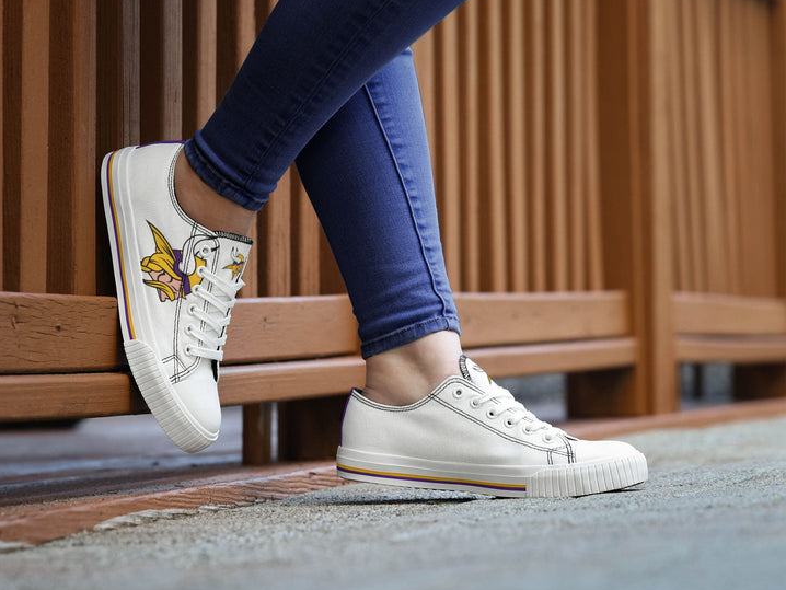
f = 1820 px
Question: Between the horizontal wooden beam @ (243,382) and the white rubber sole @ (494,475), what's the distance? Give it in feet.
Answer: About 1.1 feet

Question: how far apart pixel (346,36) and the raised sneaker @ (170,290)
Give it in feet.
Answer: About 1.0 feet

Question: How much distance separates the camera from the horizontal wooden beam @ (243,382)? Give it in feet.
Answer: About 6.2 feet

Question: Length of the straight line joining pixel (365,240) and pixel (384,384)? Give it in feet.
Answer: About 0.5 feet

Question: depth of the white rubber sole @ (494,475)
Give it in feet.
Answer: About 5.5 feet

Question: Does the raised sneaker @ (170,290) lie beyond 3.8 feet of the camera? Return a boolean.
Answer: True

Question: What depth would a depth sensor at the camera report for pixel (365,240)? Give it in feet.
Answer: About 5.6 feet

